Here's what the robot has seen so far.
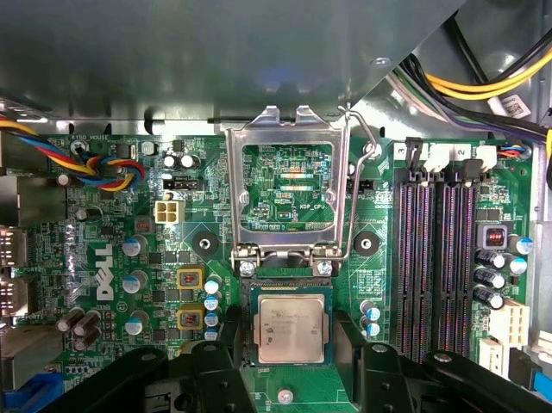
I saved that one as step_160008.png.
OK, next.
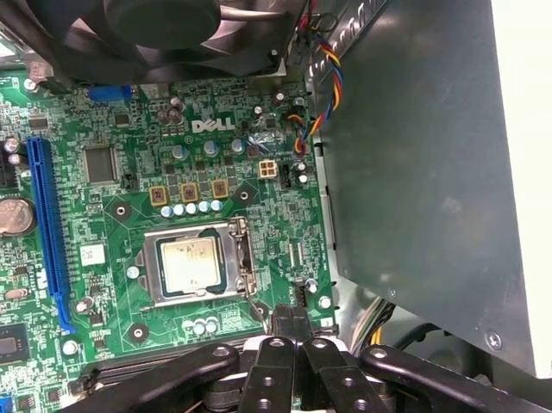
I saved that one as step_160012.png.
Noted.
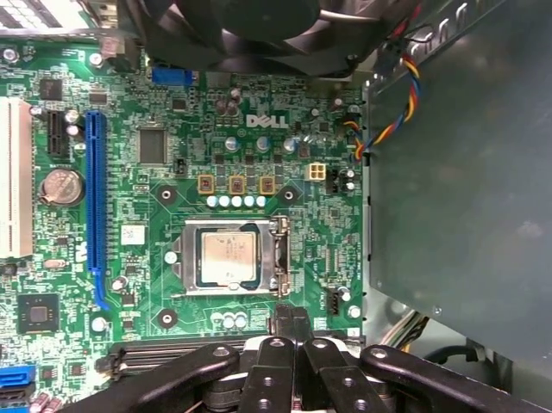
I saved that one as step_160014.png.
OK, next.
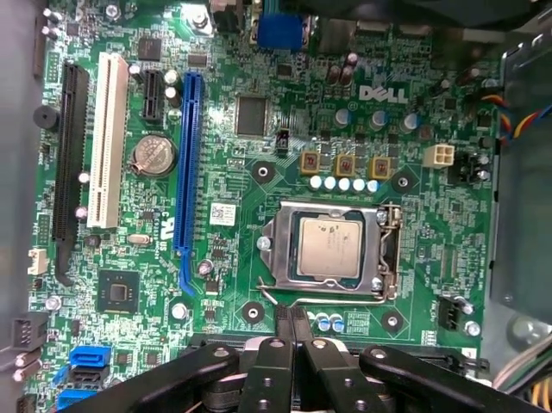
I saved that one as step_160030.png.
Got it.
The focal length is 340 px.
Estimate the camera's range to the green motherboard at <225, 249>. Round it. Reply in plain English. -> Maybe 18 cm.
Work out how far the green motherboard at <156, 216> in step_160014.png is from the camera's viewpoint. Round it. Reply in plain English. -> The camera is 21 cm from the green motherboard at <156, 216> in step_160014.png.
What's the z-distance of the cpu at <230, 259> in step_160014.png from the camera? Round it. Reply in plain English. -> Looks like 21 cm.
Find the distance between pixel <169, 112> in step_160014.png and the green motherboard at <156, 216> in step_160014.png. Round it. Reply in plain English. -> ~6 cm
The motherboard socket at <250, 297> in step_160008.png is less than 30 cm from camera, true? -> yes
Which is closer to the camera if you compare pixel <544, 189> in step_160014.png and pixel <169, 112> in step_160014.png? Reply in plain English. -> Pixel <544, 189> in step_160014.png is nearer.
